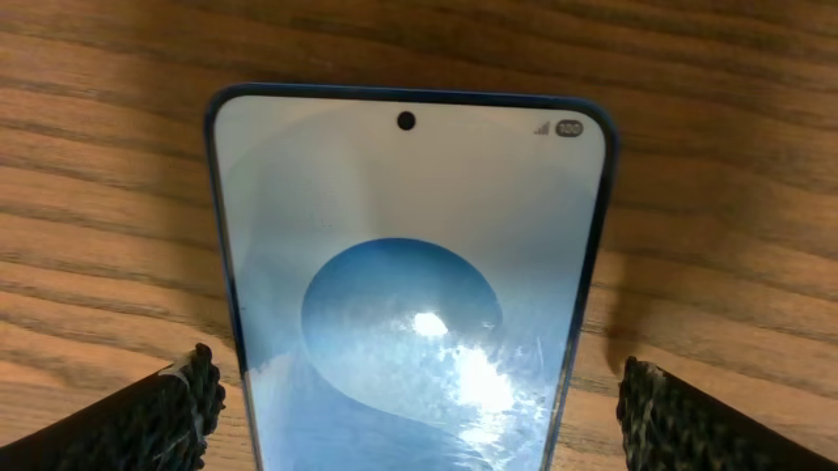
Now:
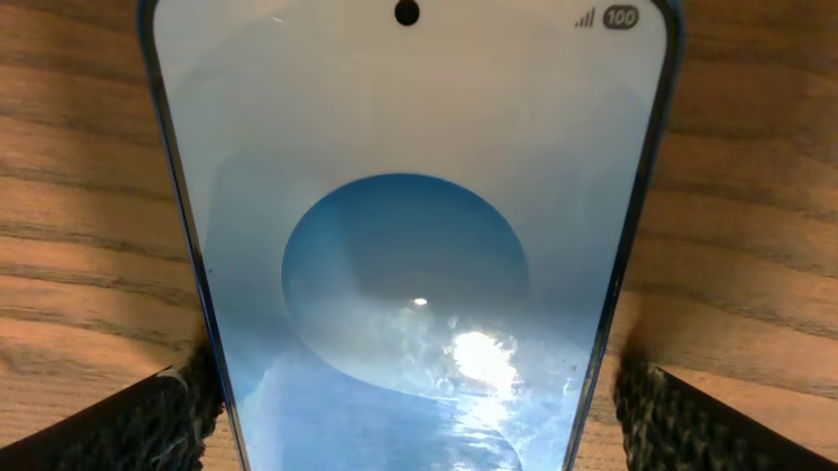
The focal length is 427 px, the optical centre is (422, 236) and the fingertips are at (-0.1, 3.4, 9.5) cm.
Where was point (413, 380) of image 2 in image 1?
[407, 405]
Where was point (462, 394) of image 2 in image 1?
[449, 419]
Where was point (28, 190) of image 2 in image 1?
[101, 238]
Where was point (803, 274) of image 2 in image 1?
[739, 324]
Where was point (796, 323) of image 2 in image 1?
[739, 367]
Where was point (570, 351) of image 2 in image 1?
[539, 385]
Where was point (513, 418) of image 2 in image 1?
[492, 441]
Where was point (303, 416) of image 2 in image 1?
[312, 434]
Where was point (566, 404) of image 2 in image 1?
[537, 431]
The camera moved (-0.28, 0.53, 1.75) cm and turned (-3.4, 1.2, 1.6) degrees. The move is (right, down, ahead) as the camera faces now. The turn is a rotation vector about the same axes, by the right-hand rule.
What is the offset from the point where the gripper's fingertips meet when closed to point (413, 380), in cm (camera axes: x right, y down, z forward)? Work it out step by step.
Match in image 1: (407, 405)
Lens distortion: small
With the camera's turn undone = (407, 405) rotated by (3.4, -1.2, -1.6) degrees = (403, 377)
Parallax in x = 403 − 413 = -10 px
Pixels from centre = 403 − 422 = -19 px
Depth = (focal length × move right − pixels from centre × move ahead) ÷ parallax = (427 × (-0.28) − (-19) × 1.75) ÷ (-10) = (-119.56 − (-33.25)) ÷ (-10) = -86.31 ÷ (-10) = 8.6 cm
Right of the camera = (x − centre x) × depth ÷ focal length = (413 − 422) × 8.6 ÷ 427 = -0.2 cm
Down from the camera = (y − centre y) × depth ÷ focal length = (380 − 236) × 8.6 ÷ 427 = 2.9 cm
From the fingertips = (right, down, depth) − fingertips = (-0.2, 2.9, 8.6) − (-0.1, 3.4, 9.5) = (-0.1, -0.5, -0.9) cm
Between the fingers? yes
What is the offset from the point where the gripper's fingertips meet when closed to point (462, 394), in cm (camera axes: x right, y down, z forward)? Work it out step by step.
Match in image 1: (449, 419)
Lens distortion: small
With the camera's turn undone = (449, 419) rotated by (3.4, -1.2, -1.6) degrees = (444, 389)
Parallax in x = 444 − 462 = -18 px
Pixels from centre = 444 − 422 = 22 px
Depth = (focal length × move right − pixels from centre × move ahead) ÷ parallax = (427 × (-0.28) − 22 × 1.75) ÷ (-18) = (-119.56 − 38.5) ÷ (-18) = -158.06 ÷ (-18) = 8.8 cm
Right of the camera = (x − centre x) × depth ÷ focal length = (462 − 422) × 8.8 ÷ 427 = 0.8 cm
Down from the camera = (y − centre y) × depth ÷ focal length = (394 − 236) × 8.8 ÷ 427 = 3.3 cm
From the fingertips = (right, down, depth) − fingertips = (0.8, 3.3, 8.8) − (-0.1, 3.4, 9.5) = (0.9, -0.1, -0.7) cm
Between the fingers? yes
